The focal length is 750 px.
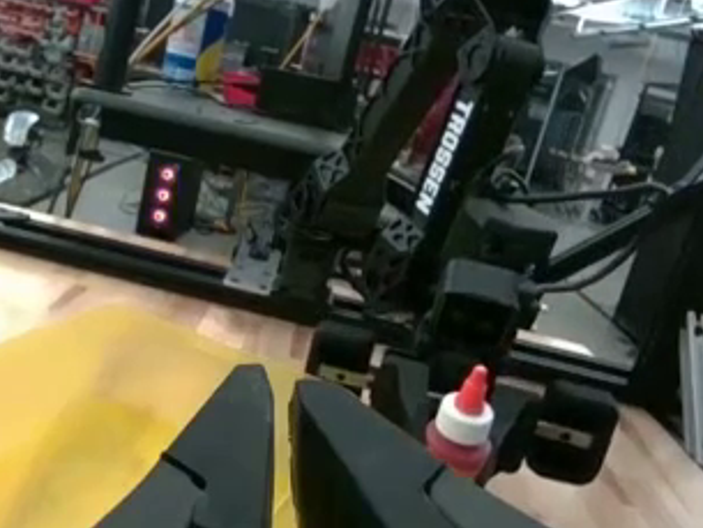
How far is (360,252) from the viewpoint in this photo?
2.522 feet

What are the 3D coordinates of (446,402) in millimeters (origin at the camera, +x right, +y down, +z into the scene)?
(49, 75, 417)

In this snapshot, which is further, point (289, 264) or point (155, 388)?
point (289, 264)

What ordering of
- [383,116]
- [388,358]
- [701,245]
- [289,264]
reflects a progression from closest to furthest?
1. [388,358]
2. [383,116]
3. [701,245]
4. [289,264]

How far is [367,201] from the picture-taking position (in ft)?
2.368

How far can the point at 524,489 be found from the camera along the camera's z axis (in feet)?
2.098

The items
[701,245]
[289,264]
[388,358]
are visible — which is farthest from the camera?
[289,264]

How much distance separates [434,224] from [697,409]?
41.7 cm

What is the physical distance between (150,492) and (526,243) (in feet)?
1.544

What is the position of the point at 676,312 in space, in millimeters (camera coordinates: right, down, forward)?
(318, 49, 811)

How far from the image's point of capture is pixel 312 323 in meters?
0.903

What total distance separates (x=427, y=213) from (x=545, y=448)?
18.7 centimetres

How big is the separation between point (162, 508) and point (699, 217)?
786 mm

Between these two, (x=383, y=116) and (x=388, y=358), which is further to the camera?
(x=383, y=116)

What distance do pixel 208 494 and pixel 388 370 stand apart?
405 mm

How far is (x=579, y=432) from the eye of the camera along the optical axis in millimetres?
489

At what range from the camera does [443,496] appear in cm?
7.2

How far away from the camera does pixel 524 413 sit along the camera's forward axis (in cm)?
46.8

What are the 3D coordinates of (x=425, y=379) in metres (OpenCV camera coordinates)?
(0.042, 0.069, 0.460)

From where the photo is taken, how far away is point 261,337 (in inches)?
32.89

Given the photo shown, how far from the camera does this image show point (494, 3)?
560 mm

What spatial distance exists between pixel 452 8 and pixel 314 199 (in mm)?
244

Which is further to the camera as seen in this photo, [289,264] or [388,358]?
[289,264]
